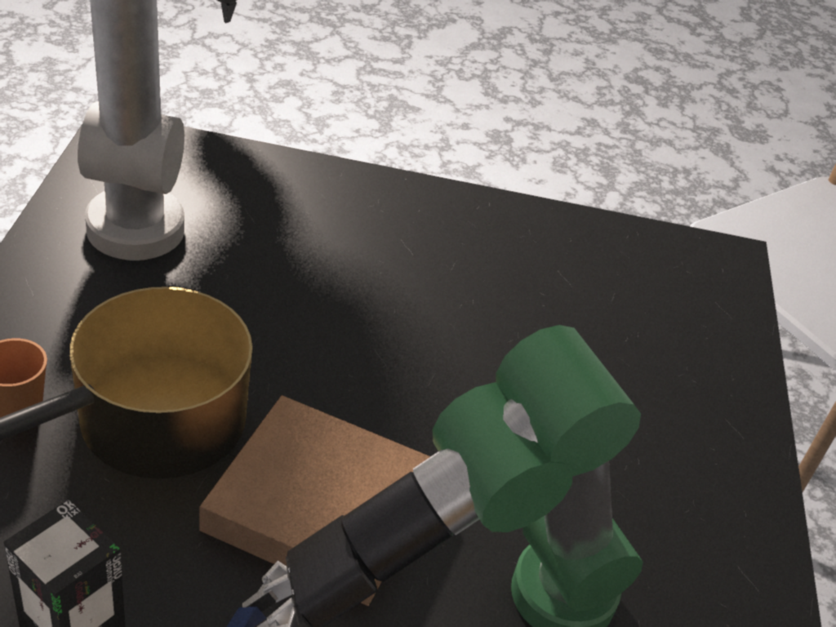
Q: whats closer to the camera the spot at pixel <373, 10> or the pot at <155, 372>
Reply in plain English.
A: the pot at <155, 372>
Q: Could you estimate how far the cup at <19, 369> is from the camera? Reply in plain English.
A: It's roughly 4.3ft from the lens.
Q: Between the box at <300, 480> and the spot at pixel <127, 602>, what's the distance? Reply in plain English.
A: Somewhere around 0.7ft.
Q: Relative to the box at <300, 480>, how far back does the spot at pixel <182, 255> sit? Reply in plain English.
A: It's 1.0ft farther away.
